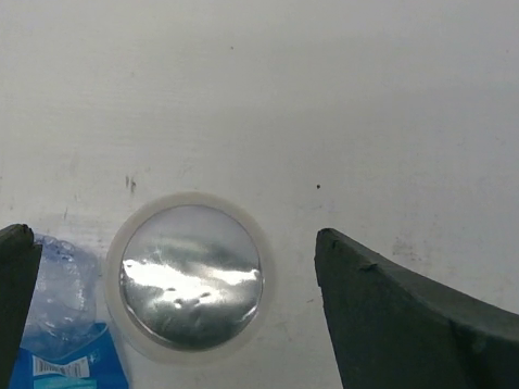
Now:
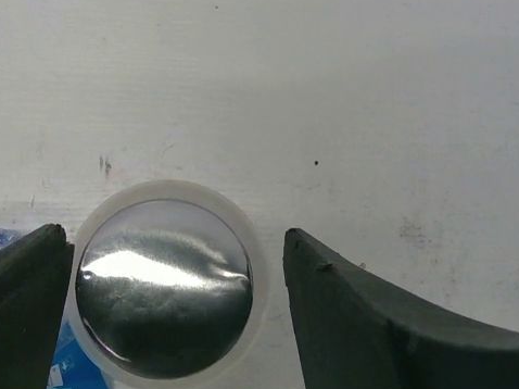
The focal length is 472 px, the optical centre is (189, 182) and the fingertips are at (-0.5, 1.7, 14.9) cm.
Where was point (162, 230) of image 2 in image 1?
[190, 232]
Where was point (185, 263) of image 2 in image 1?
[208, 259]
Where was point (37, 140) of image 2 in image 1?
[71, 160]
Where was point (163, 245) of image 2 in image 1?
[190, 244]
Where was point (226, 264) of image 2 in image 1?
[242, 261]
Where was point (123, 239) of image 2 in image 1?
[157, 238]
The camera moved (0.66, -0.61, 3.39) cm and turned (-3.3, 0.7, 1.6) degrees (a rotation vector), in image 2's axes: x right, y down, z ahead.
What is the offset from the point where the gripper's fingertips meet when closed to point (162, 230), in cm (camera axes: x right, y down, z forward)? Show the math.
In image 1: (190, 232)
Lens distortion: small
With the camera's turn undone = (190, 232) rotated by (3.3, -0.7, -1.6) degrees = (185, 205)
Parallax in y = 205 − 230 = -25 px
Pixels from centre = 205 − 182 = 23 px
Depth = (focal length × move down − pixels from centre × move ahead) ÷ parallax = (472 × (-0.61) − 23 × 3.39) ÷ (-25) = (-287.92 − 77.97) ÷ (-25) = -365.89 ÷ (-25) = 14.6 cm
Right of the camera = (x − centre x) × depth ÷ focal length = (162 − 189) × 14.6 ÷ 472 = -0.8 cm
Down from the camera = (y − centre y) × depth ÷ focal length = (230 − 182) × 14.6 ÷ 472 = 1.5 cm
Offset = (right, down, depth) − fingertips = (-0.8, 1.5, 14.6) − (-0.5, 1.7, 14.9) = (-0.3, -0.2, -0.3) cm
Would closing now pinch that exact spot? yes
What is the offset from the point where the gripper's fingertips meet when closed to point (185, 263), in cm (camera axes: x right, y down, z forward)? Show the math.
In image 1: (208, 259)
Lens distortion: small
With the camera's turn undone = (208, 259) rotated by (3.3, -0.7, -1.6) degrees = (204, 231)
Parallax in y = 231 − 263 = -32 px
Pixels from centre = 231 − 182 = 49 px
Depth = (focal length × move down − pixels from centre × move ahead) ÷ parallax = (472 × (-0.61) − 49 × 3.39) ÷ (-32) = (-287.92 − 166.11) ÷ (-32) = -454.03 ÷ (-32) = 14.2 cm
Right of the camera = (x − centre x) × depth ÷ focal length = (185 − 189) × 14.2 ÷ 472 = -0.1 cm
Down from the camera = (y − centre y) × depth ÷ focal length = (263 − 182) × 14.2 ÷ 472 = 2.4 cm
Offset = (right, down, depth) − fingertips = (-0.1, 2.4, 14.2) − (-0.5, 1.7, 14.9) = (0.4, 0.7, -0.7) cm
Would closing now pinch that exact spot? yes
